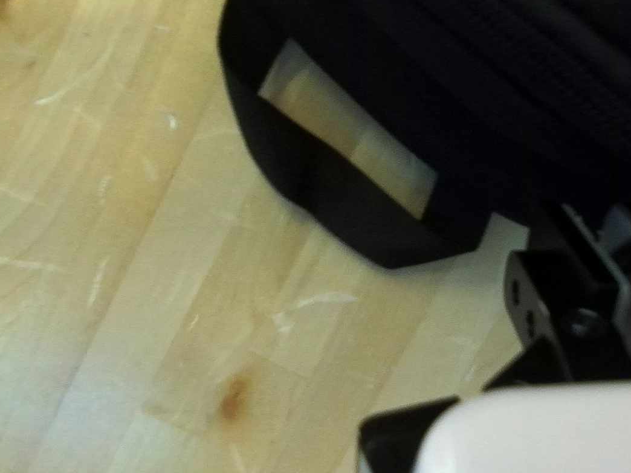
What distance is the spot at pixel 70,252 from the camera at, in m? Its depth is about 0.247 m.
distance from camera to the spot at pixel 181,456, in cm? Around 26.3 cm.
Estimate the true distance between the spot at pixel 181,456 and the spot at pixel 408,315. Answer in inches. About 4.3 in, straight-line.
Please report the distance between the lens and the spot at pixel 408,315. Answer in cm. It's roughly 25.4 cm from the lens.
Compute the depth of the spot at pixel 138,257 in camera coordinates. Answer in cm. Looks like 24.8 cm.
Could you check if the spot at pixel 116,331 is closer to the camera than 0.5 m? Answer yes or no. Yes.
